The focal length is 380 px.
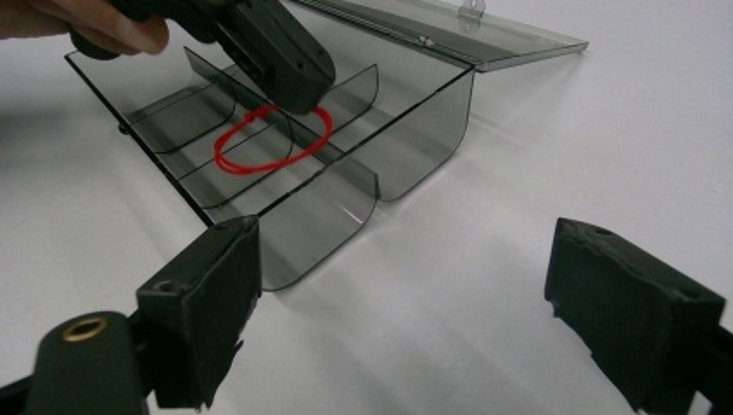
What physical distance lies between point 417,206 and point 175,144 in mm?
144

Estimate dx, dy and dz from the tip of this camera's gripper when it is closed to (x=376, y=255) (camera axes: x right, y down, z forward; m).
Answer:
(-0.005, 0.013, 0.043)

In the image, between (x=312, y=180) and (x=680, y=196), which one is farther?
(x=680, y=196)

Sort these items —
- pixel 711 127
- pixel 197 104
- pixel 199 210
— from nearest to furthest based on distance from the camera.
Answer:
pixel 199 210 < pixel 711 127 < pixel 197 104

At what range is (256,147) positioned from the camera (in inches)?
8.00

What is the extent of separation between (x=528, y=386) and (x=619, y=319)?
60 mm

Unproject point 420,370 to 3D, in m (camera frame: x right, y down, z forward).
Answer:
(0.018, 0.054, 0.124)

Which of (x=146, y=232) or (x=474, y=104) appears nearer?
(x=146, y=232)

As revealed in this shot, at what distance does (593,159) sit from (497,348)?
4.25 inches

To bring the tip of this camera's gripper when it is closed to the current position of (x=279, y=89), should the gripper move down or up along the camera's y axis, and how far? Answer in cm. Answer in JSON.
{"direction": "up", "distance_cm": 5.0}

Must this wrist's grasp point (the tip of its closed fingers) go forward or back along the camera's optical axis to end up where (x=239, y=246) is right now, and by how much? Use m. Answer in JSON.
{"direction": "back", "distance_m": 0.042}

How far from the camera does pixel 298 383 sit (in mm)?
125

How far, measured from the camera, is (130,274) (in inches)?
6.36

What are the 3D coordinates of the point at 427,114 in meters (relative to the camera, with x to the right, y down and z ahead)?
(0.024, -0.037, 0.149)

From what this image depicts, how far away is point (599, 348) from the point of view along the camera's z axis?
0.246 ft

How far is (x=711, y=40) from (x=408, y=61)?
202mm

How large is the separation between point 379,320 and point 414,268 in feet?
0.08

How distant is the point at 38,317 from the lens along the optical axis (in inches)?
6.00

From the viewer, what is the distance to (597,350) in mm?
76

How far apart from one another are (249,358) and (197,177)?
0.10m

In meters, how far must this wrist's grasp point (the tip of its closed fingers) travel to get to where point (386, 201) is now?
0.06

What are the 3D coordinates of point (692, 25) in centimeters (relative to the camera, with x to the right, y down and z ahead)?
(21.5, -12.0, 24.6)

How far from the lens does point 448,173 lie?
181mm

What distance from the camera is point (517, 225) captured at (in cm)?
15.7

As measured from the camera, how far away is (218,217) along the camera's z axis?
0.17 metres

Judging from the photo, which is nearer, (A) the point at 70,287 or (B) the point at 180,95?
(A) the point at 70,287

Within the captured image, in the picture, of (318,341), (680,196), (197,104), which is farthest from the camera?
(197,104)
